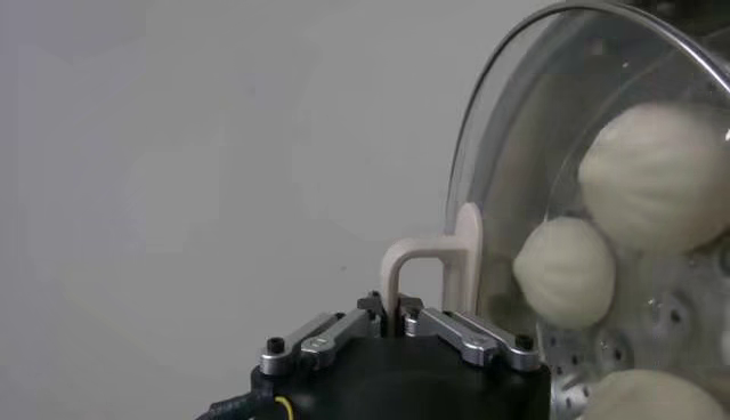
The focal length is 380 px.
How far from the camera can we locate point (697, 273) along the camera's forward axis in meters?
0.191

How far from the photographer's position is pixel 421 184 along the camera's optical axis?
1.663ft

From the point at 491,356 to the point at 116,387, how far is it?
1.846ft

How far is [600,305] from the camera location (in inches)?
9.27

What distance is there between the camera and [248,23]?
46.8cm

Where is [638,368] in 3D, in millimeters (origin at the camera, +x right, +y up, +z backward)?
(160, -92, -220)

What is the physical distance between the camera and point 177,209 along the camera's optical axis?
0.488 meters

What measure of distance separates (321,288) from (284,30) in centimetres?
33.9

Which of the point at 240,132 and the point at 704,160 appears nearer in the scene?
the point at 704,160

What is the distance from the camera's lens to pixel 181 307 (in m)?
0.503

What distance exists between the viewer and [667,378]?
0.592 ft

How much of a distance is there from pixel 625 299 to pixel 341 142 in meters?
0.358

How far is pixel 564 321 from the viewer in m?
0.252

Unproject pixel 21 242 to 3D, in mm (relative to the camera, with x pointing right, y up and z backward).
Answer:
(-449, -37, -479)

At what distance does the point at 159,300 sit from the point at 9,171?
24.2 cm

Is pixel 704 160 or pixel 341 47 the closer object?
pixel 704 160

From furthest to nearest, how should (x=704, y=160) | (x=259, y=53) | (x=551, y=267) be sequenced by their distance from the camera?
(x=259, y=53), (x=551, y=267), (x=704, y=160)

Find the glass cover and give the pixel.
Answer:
(513, 171)
